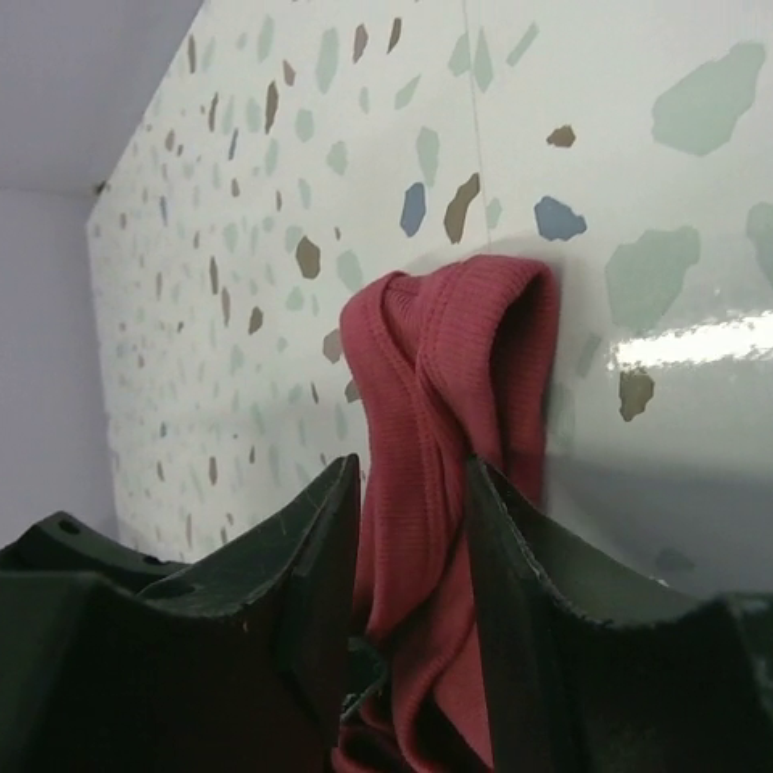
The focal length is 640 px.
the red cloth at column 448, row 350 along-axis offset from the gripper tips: 2.0 cm
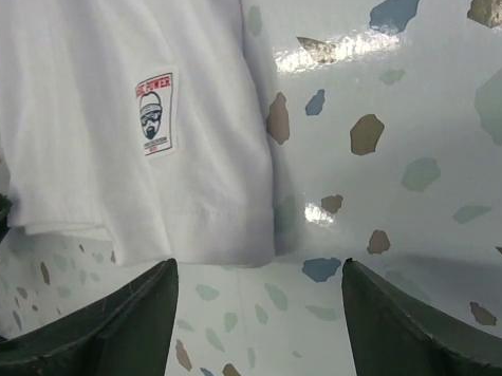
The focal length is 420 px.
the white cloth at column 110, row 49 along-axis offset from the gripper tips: 13.6 cm
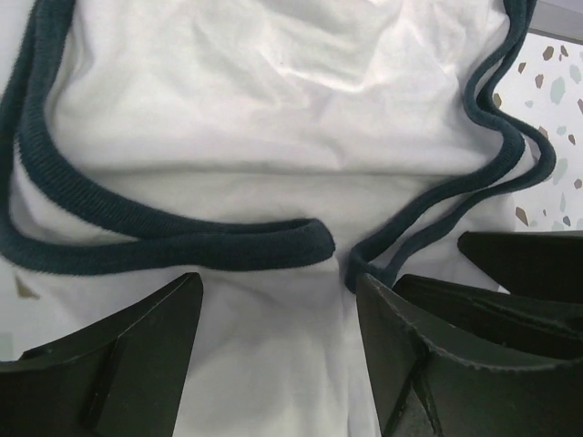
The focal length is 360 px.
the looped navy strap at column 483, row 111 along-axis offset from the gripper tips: 9.6 cm
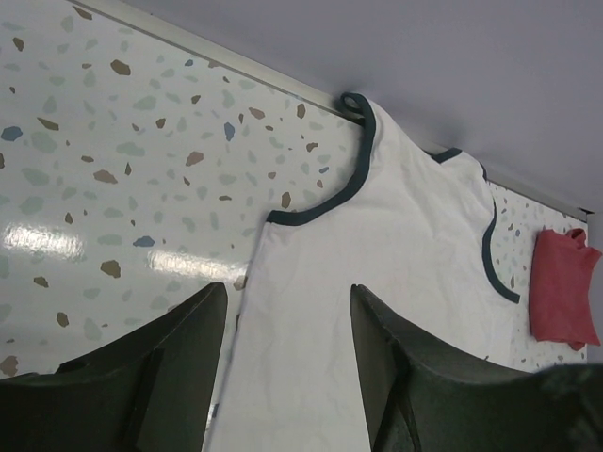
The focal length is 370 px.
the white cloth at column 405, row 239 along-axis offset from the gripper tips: 26.3 cm
